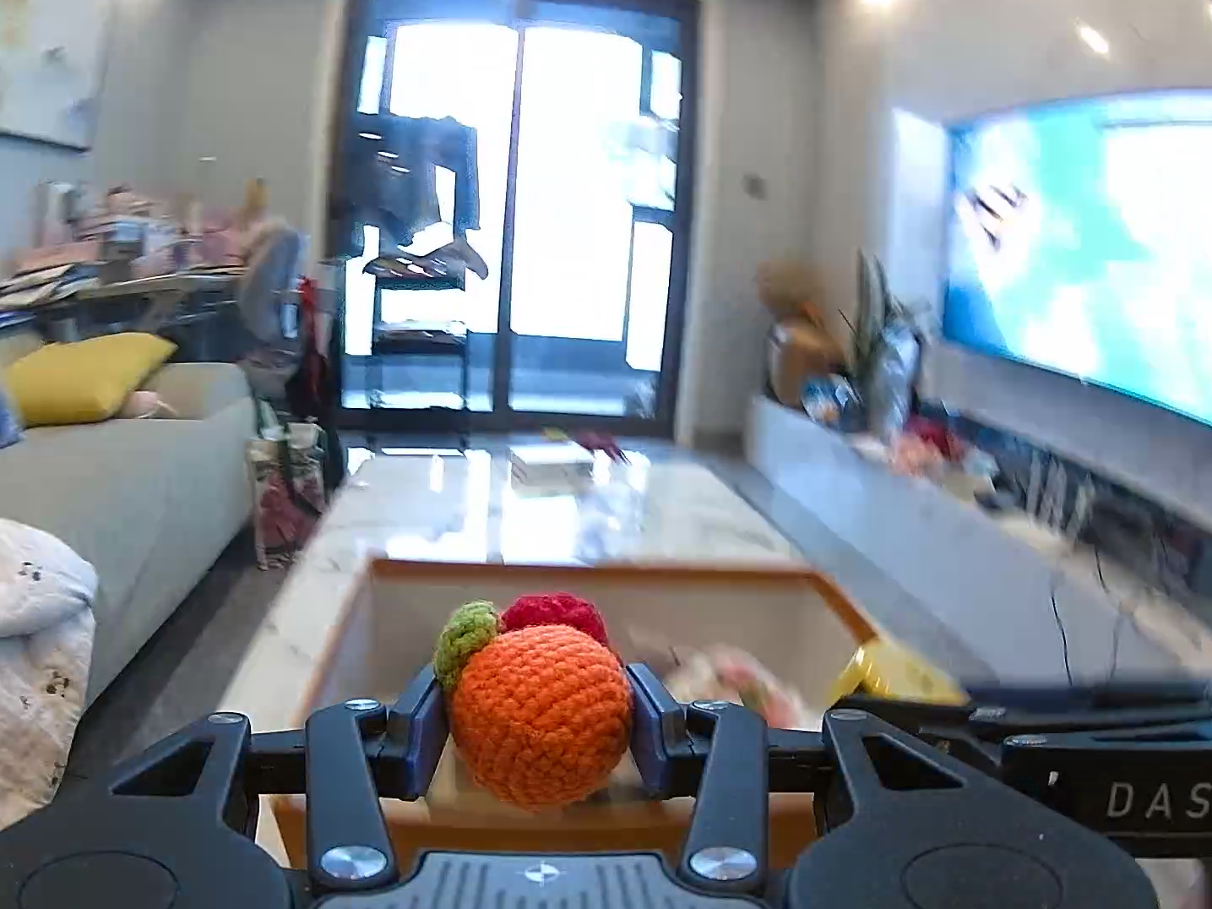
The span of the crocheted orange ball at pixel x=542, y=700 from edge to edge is 3.5 cm.
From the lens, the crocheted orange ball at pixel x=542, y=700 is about 11.3 cm away.
